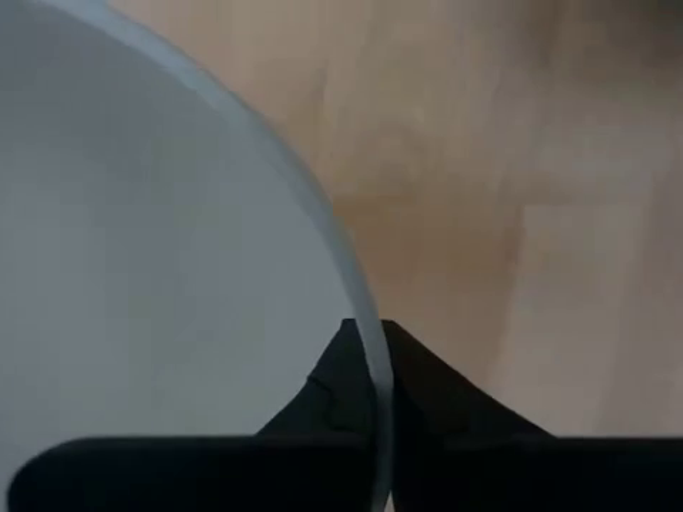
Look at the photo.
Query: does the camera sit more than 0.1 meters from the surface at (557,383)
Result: yes
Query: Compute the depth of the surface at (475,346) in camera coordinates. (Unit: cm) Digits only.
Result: 19.9
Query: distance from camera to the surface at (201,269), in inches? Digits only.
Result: 4.6
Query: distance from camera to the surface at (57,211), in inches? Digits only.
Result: 4.7
